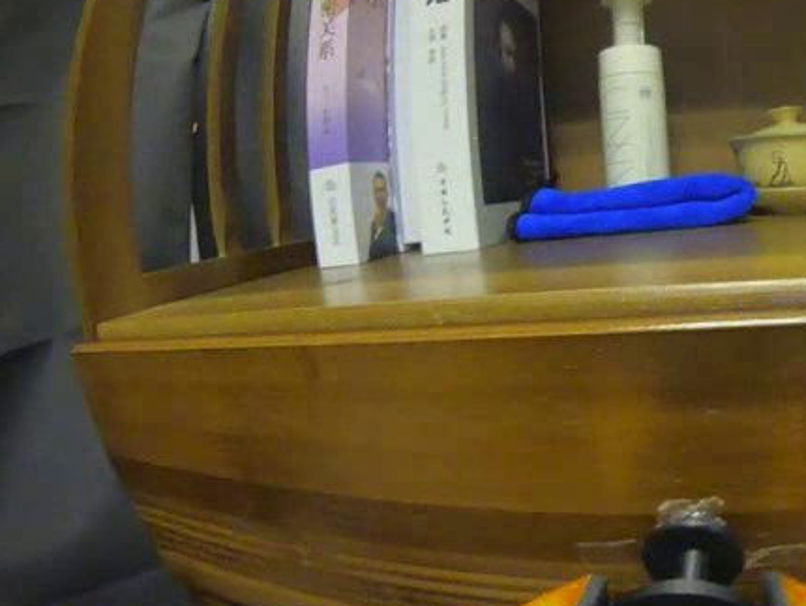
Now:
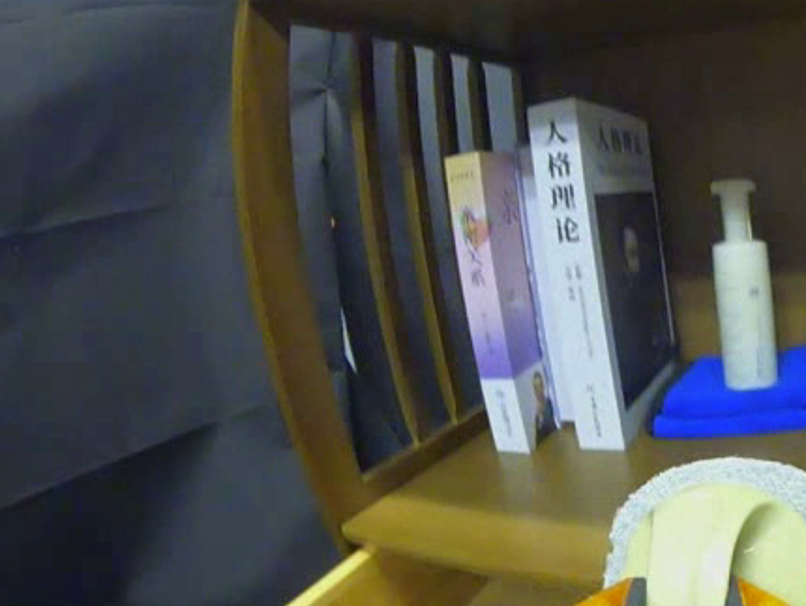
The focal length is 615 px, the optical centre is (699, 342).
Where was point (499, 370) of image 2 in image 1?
[333, 155]
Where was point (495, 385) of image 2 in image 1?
[326, 175]
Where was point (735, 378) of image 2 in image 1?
[621, 180]
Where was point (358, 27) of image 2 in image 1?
out of view
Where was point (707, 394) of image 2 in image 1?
[586, 192]
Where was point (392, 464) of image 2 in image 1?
[184, 269]
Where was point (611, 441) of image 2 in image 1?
[463, 240]
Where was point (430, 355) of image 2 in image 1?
[259, 170]
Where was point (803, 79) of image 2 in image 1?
out of view
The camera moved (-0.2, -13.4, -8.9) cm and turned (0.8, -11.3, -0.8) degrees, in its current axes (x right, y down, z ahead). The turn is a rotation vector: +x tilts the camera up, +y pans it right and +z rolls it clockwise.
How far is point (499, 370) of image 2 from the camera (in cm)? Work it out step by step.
Same point in image 1: (333, 155)
Lens distortion: too large to triangulate
Estimated depth ~ 40.5 cm
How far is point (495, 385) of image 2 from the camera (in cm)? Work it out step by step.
Same point in image 1: (326, 175)
Lens distortion: too large to triangulate
Estimated depth ~ 40.8 cm
